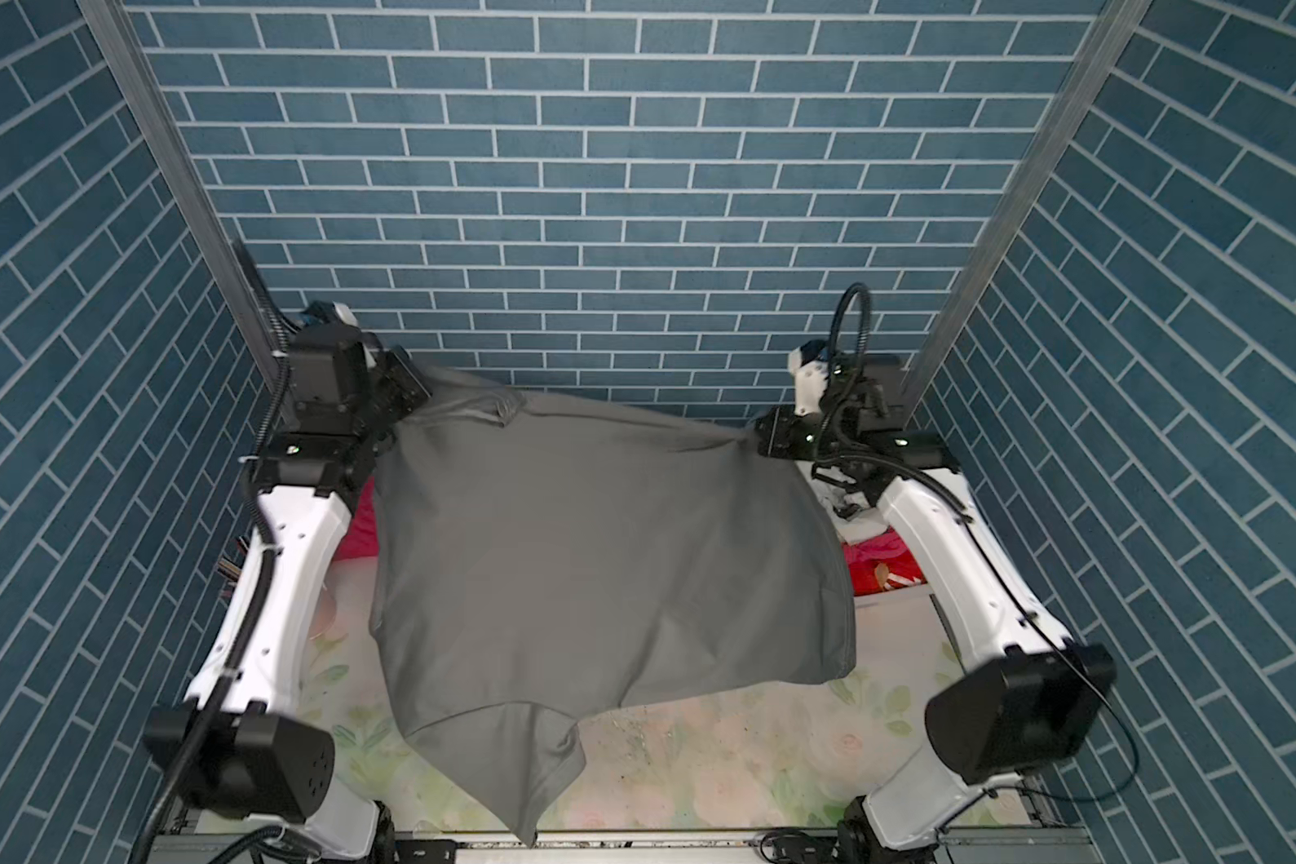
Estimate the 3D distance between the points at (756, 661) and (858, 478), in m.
0.210
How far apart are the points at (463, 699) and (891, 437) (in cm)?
48.9
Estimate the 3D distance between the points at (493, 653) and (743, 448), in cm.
44.1
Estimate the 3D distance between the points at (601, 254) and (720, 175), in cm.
20.5
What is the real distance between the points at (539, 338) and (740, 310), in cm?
35.1
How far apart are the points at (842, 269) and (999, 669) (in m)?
0.745
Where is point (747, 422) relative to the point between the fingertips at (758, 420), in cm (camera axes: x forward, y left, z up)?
0.8, 1.4, -0.1
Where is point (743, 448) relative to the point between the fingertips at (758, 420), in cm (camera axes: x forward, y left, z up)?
-0.9, 2.4, -3.9
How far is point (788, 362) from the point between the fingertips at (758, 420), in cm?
9.4
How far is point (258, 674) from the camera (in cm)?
42.8
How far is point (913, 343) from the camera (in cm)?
108.7
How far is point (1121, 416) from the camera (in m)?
0.730
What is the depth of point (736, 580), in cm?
67.5
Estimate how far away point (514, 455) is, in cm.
73.3
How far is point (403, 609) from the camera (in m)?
0.624
